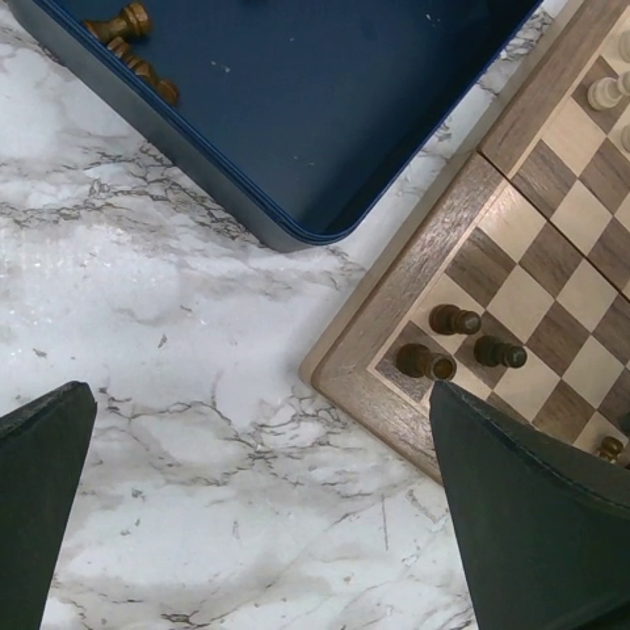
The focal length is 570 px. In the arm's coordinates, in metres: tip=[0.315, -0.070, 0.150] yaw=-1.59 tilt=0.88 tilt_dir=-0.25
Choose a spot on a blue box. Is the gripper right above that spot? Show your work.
Blue box: at (322, 84)
Spot straight below the gripper: (197, 354)
Error right in the image: about 0.062 m
Error up in the image: about 0.135 m
Image right, in the arm's axes = (cos(yaw), sin(yaw)) = (cos(-1.59), sin(-1.59)) = (-0.019, -1.000)
Image up, in the arm's axes = (-sin(yaw), cos(yaw)) = (1.000, -0.019)
Move = error right * image right + error up * image up = 0.062 * (-0.019, -1.000) + 0.135 * (1.000, -0.019) = (0.134, -0.065) m
Goal = tip + move = (0.315, -0.070) + (0.134, -0.065) = (0.449, -0.135) m
Distance to move = sqrt(0.134^2 + (-0.065)^2) = 0.149 m
Lined up (within 0.02 m)? 0.149 >= 0.02, so no
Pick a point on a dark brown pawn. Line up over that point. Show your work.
Dark brown pawn: at (423, 364)
Spot straight below the gripper: (197, 354)
Error right in the image: about 0.098 m
Error up in the image: about -0.003 m
Image right, in the arm's axes = (cos(yaw), sin(yaw)) = (cos(-1.59), sin(-1.59)) = (-0.019, -1.000)
Image up, in the arm's axes = (-sin(yaw), cos(yaw)) = (1.000, -0.019)
Move = error right * image right + error up * image up = 0.098 * (-0.019, -1.000) + (-0.003) * (1.000, -0.019) = (-0.005, -0.098) m
Goal = tip + move = (0.315, -0.070) + (-0.005, -0.098) = (0.310, -0.168) m
Distance to move = sqrt((-0.005)^2 + (-0.098)^2) = 0.098 m
Lined up before the move (within 0.02 m)? 0.098 >= 0.02, so no
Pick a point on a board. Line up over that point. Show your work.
Board: at (624, 217)
Spot straight below the gripper: (197, 354)
Error right in the image: about 0.229 m
Error up in the image: about 0.071 m
Image right, in the arm's axes = (cos(yaw), sin(yaw)) = (cos(-1.59), sin(-1.59)) = (-0.019, -1.000)
Image up, in the arm's axes = (-sin(yaw), cos(yaw)) = (1.000, -0.019)
Move = error right * image right + error up * image up = 0.229 * (-0.019, -1.000) + 0.071 * (1.000, -0.019) = (0.067, -0.230) m
Goal = tip + move = (0.315, -0.070) + (0.067, -0.230) = (0.382, -0.300) m
Distance to move = sqrt(0.067^2 + (-0.230)^2) = 0.240 m
Lined up before the move (within 0.02 m)? 0.240 >= 0.02, so no
